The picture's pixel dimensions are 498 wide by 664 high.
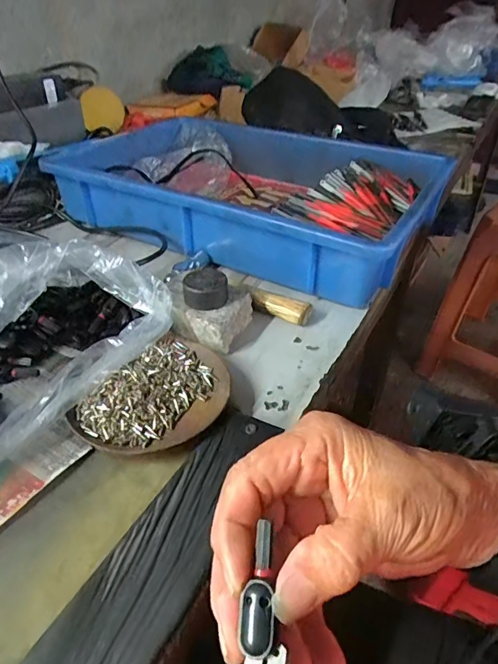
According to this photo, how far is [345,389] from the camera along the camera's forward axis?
1.189m

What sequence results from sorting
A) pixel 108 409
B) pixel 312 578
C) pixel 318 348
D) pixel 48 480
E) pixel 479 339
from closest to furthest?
pixel 312 578 < pixel 48 480 < pixel 108 409 < pixel 318 348 < pixel 479 339

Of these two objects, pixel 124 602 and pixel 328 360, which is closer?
pixel 124 602

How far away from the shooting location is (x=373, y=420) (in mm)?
1176

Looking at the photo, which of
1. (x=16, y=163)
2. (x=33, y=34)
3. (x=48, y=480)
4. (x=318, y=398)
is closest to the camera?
(x=48, y=480)

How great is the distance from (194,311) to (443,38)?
1326 mm

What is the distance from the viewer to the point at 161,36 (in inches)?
37.16

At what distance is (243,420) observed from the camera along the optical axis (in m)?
0.317

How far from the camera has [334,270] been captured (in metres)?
0.428

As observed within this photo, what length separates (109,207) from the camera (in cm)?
53.8

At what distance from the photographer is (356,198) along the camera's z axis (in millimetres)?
514

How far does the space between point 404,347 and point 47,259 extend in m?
1.305

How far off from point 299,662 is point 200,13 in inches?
46.59

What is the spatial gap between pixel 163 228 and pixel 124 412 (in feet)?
0.858

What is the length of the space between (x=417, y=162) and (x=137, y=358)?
452 millimetres

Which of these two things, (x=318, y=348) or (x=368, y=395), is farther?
(x=368, y=395)

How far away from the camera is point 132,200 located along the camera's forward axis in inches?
20.23

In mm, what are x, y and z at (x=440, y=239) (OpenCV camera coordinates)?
(659, -320, 1597)

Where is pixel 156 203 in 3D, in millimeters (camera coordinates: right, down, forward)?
(-99, -138, 496)

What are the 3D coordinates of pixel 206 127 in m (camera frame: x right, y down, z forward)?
(-0.065, -0.313, 0.707)

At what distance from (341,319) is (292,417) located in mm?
133

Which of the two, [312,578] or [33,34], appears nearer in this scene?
[312,578]

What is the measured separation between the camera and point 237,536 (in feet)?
0.560
